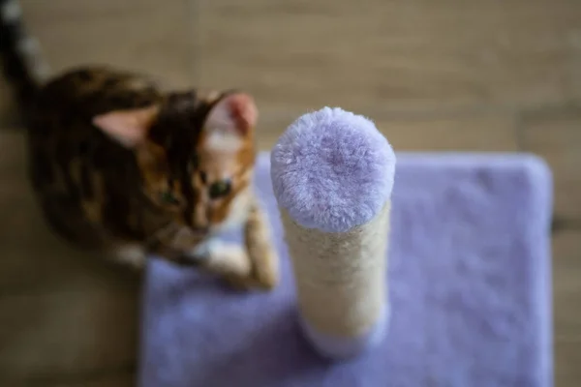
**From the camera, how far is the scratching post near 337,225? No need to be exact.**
approximately 89 cm

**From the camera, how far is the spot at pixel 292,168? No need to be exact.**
approximately 90 cm

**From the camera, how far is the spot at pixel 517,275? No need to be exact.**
approximately 129 cm

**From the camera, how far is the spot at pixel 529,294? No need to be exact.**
approximately 128 cm

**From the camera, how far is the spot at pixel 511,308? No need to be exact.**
approximately 128 cm

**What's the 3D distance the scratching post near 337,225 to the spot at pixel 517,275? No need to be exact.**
approximately 47 cm

